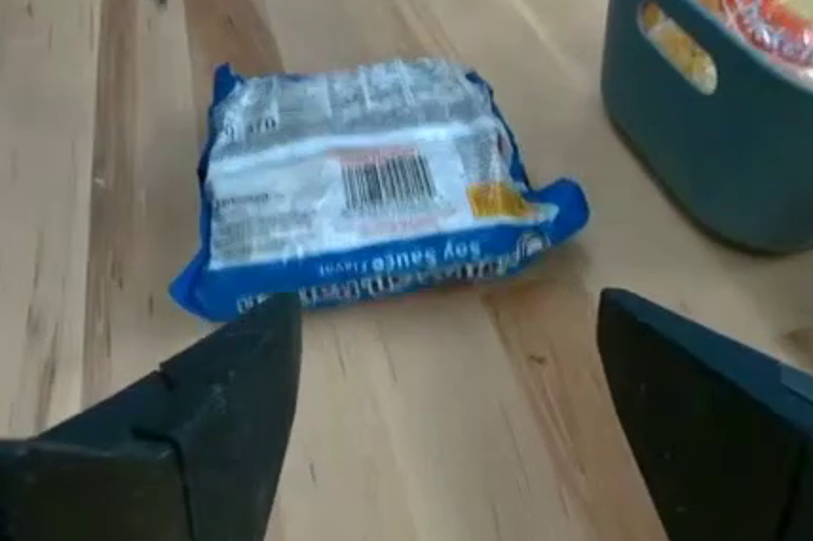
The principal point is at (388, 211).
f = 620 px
**Question:** In the camera frame (x right, y down, z forward), what are the coordinates of the packet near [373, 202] if the origin is placed at the point where the gripper's fingertips meet? Use centimeters.
**Answer:** (-1.9, -2.1, 9.8)

